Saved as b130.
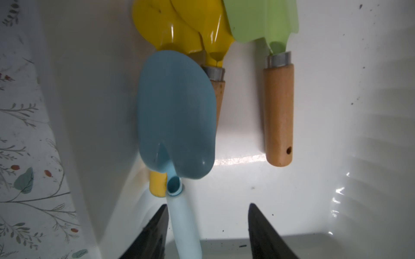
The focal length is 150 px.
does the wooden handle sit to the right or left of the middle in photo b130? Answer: right
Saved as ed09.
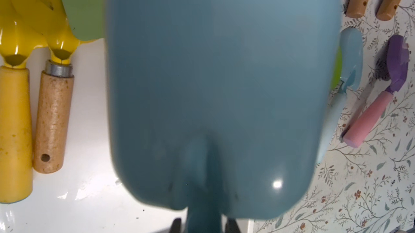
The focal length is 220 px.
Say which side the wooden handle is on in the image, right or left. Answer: left
